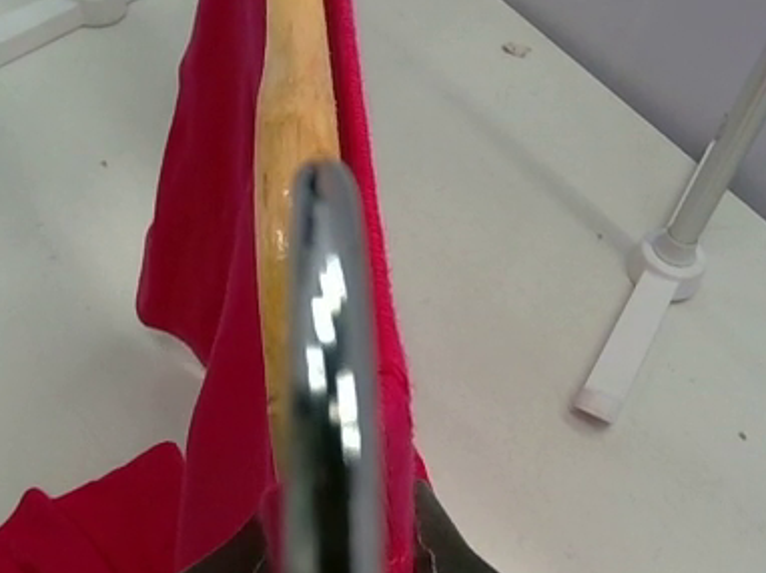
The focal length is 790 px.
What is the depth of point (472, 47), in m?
0.797
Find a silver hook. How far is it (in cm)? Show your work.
Pixel: (325, 395)
Edge pixels: (283, 517), (381, 517)
Size in pixels = 381 - 283 = 98 px
True size ~ 1.2 cm
Depth = focal length * true size / size in pixels = 790 * 1.2 / 98 = 9.7 cm
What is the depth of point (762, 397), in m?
0.600
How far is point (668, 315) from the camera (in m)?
0.631
